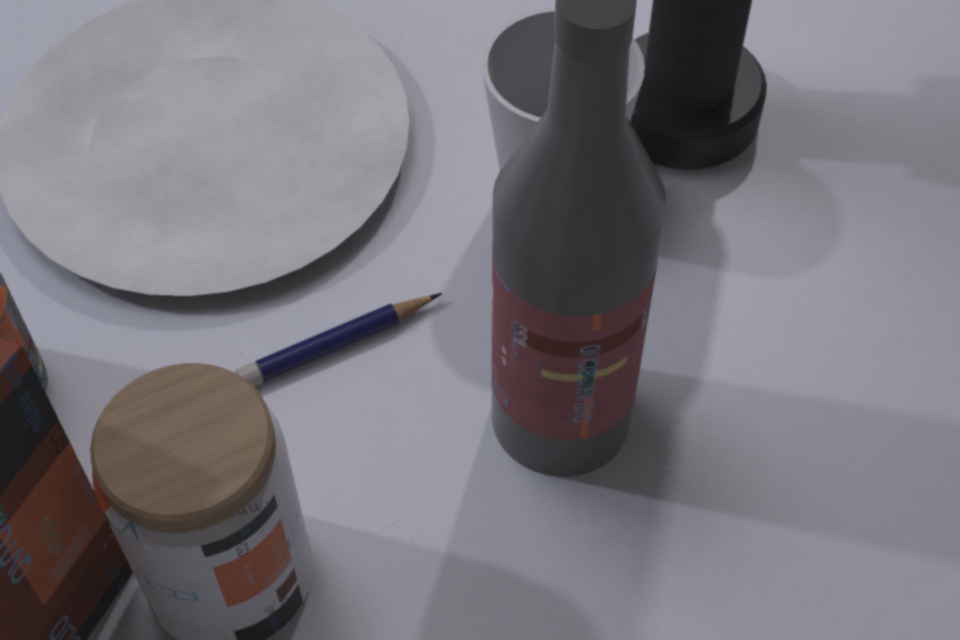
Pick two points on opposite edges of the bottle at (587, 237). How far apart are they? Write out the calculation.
Physical size ≈ 7.3 cm
Endpoints: (492, 237), (661, 238)
Apparent size = sqrt((661 - 492)^2 + (238 - 237)^2) = 169 px
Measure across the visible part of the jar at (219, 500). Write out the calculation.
Physical size ≈ 8.1 cm
Endpoints: (111, 527), (294, 483)
Apparent size = sqrt((294 - 111)^2 + (527 - 483)^2) = 188 px
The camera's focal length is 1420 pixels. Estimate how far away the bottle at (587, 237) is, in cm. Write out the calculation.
Depth = focal length * physical size / apparent size = 1420 * 7.3 / 169 = 61.3 cm
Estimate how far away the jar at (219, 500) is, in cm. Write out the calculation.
Depth = focal length * physical size / apparent size = 1420 * 8.1 / 188 = 61.2 cm
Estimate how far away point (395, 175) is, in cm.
84.7
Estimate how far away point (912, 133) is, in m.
0.886
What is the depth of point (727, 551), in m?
0.726
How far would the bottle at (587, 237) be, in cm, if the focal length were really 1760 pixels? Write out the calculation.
Depth = focal length * physical size / apparent size = 1760 * 7.3 / 169 = 76.0 cm
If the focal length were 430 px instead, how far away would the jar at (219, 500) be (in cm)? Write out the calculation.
Depth = focal length * physical size / apparent size = 430 * 8.1 / 188 = 18.5 cm
